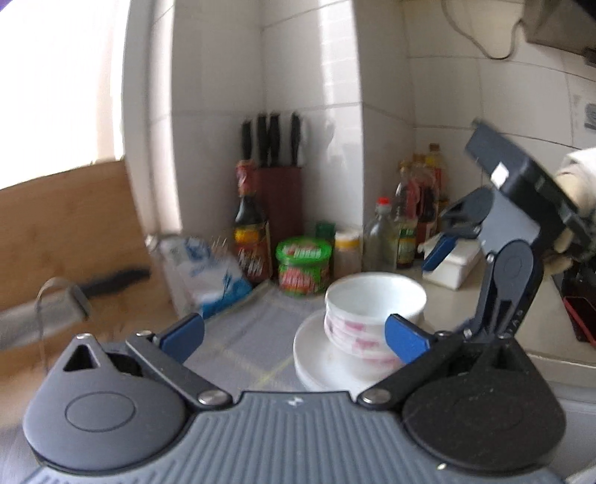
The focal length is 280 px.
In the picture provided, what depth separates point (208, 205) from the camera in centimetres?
54.1

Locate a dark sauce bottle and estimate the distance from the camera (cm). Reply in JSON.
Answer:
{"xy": [250, 227], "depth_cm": 49.4}

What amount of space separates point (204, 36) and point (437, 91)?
69.0 centimetres

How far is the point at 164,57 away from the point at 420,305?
59.7 centimetres

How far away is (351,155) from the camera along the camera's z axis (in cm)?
51.1

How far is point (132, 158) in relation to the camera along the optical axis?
0.48 meters

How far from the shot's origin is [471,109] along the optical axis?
64.5 centimetres

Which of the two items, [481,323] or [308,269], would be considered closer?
[481,323]

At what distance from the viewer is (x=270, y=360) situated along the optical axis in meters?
0.34

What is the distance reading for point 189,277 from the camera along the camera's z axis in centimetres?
43.8

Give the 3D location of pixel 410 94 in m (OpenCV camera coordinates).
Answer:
(0.345, -0.466, 0.689)

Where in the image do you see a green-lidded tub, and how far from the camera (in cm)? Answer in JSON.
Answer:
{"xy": [304, 266], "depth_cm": 47.8}

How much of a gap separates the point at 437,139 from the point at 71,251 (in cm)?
95.9

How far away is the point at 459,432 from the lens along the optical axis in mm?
41

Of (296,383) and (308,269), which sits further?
(308,269)

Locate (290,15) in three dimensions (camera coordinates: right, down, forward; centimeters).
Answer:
(-1.2, -53.2, 46.6)

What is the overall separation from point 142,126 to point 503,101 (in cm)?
97.8

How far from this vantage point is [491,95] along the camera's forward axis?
59.0 centimetres

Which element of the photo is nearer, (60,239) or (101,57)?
(60,239)

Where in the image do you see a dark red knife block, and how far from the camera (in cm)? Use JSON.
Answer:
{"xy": [279, 197], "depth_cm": 54.8}
